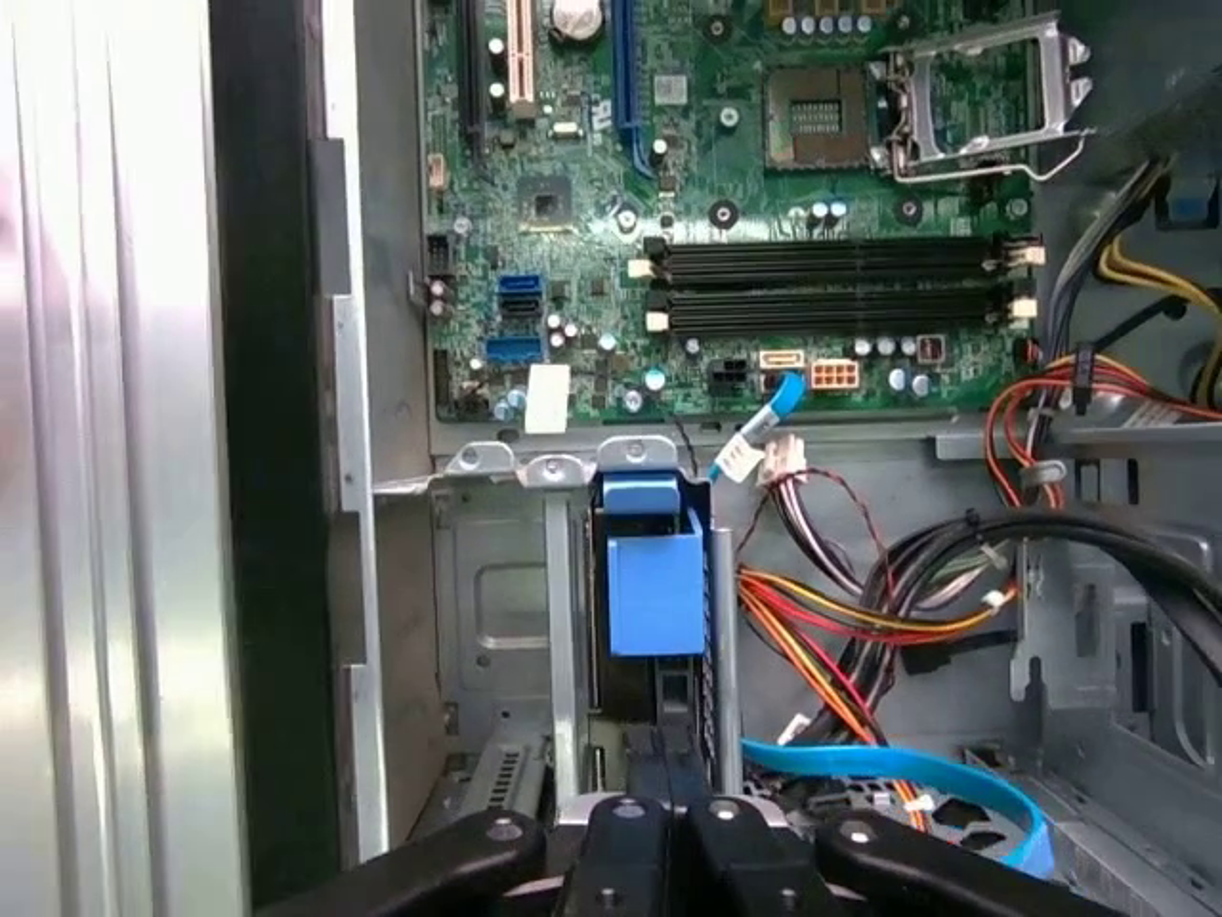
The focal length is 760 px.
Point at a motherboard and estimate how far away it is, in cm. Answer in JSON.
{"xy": [676, 211], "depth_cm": 30.8}
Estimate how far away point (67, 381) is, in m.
0.325
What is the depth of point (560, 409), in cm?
24.5
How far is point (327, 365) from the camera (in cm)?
15.5
